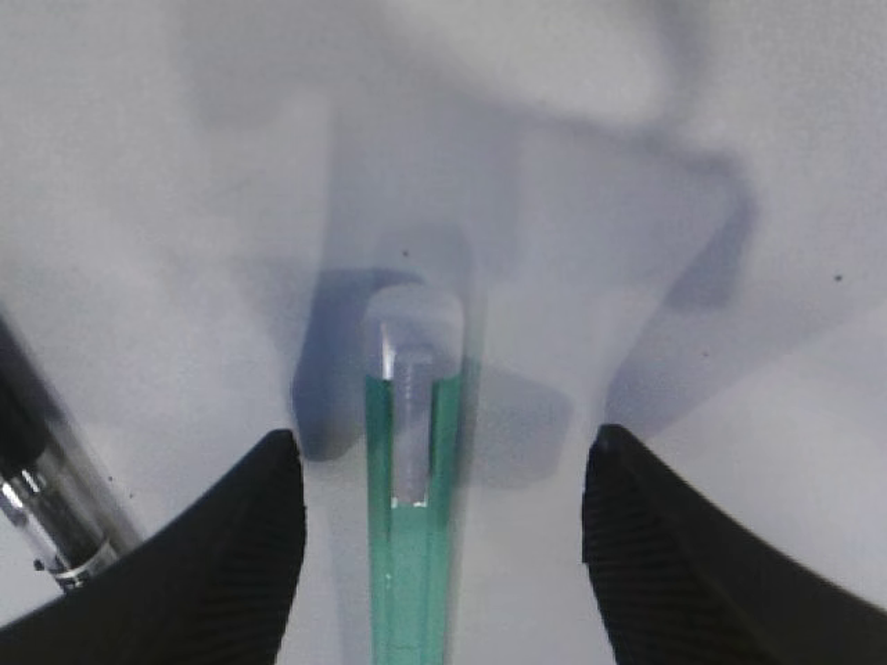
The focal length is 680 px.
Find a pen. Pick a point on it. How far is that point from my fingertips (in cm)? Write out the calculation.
Where the fingertips would meet: at (439, 448), depth ≈ 12.1 cm
Pen: at (413, 324), depth ≈ 10.2 cm
Forward = object depth − fingertip depth = 10.2 − 12.1 = -1.9 cm
Right of the fingertips ≈ -0.4 cm
Down from the fingertips ≈ -2.3 cm
Distance = √(forward² + right² + down²) = √((-1.9)² + (-0.4)² + (-2.3)²) = 3.0 cm
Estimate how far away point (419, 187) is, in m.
0.10
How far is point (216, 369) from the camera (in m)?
0.12
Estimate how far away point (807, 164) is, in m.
0.10
